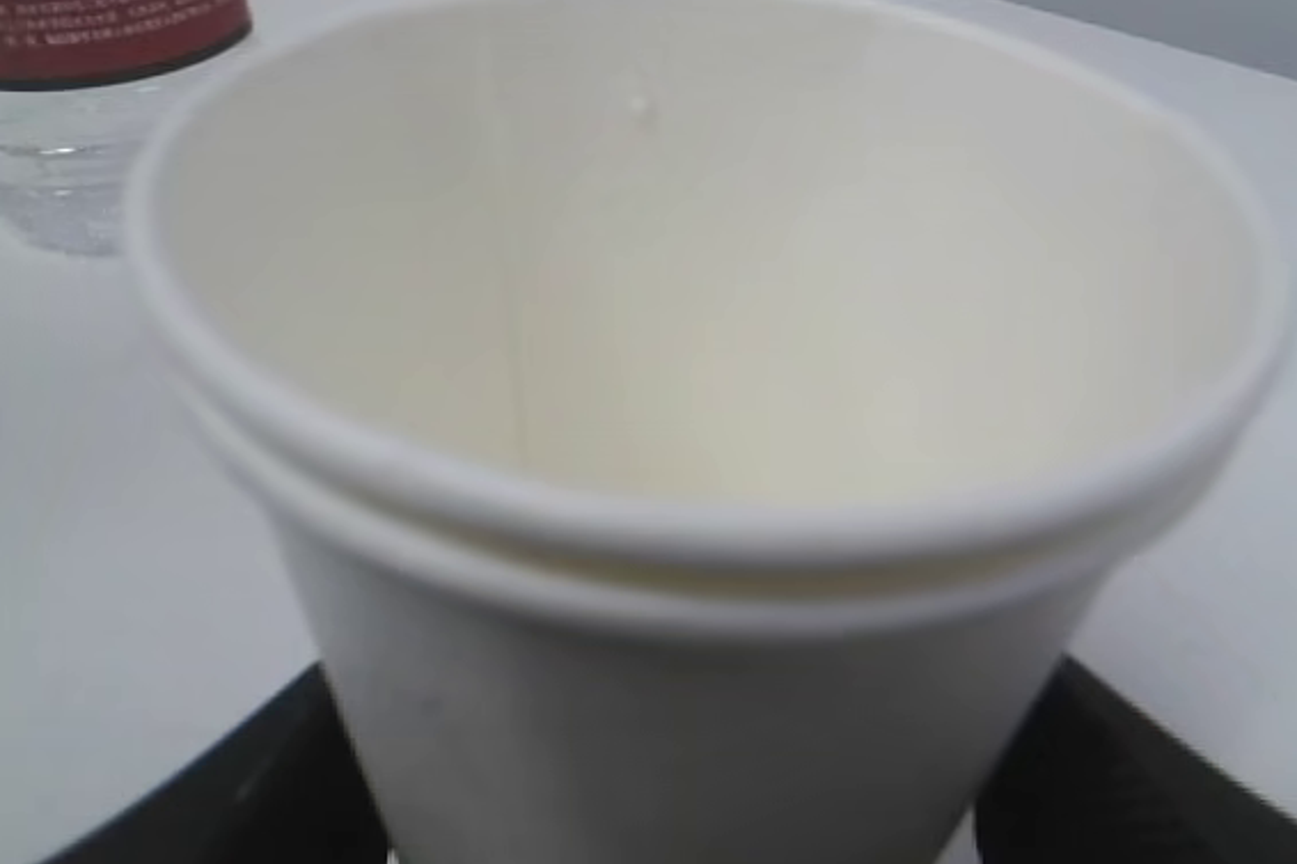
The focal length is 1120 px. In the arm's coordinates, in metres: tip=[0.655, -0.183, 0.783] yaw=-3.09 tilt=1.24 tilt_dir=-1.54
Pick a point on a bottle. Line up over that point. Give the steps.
Bottle: pixel (74, 53)
Spot straight below the gripper: (675, 820)
Offset right in the picture: about -0.110 m
Offset up in the picture: about 0.137 m
Picture right, in the arm's axes = (cos(yaw), sin(yaw)) = (cos(-3.09), sin(-3.09)) = (-0.999, -0.052)
Picture up, in the arm's axes = (-sin(yaw), cos(yaw)) = (0.052, -0.999)
Move = offset right * picture right + offset up * picture up = -0.110 * (-0.999, -0.052) + 0.137 * (0.052, -0.999) = (0.117, -0.131) m
Goal = tip + move = (0.655, -0.183) + (0.117, -0.131) = (0.772, -0.314) m
Length of the move = sqrt(0.117^2 + (-0.131)^2) = 0.176 m
Already lined up (within 0.02 m)? 0.176 >= 0.02, so no
